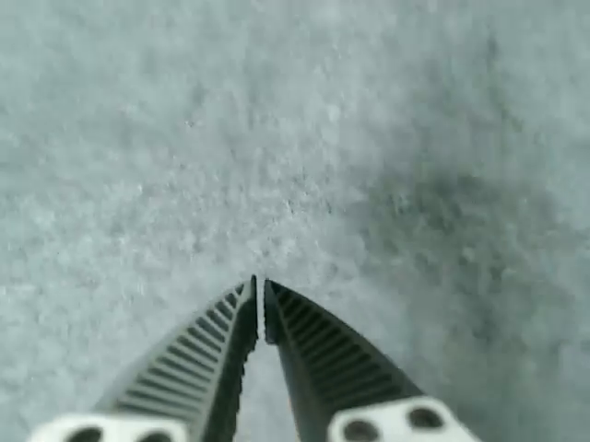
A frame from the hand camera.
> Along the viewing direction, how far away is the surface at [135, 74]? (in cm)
The surface at [135, 74] sits about 23.7 cm away.
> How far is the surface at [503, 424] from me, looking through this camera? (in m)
About 0.233 m.
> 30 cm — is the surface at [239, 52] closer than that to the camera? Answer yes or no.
Yes.
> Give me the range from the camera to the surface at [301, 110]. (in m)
0.232 m or so.
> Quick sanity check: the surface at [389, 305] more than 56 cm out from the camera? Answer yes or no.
No.
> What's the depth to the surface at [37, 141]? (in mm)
Estimated at 241 mm.
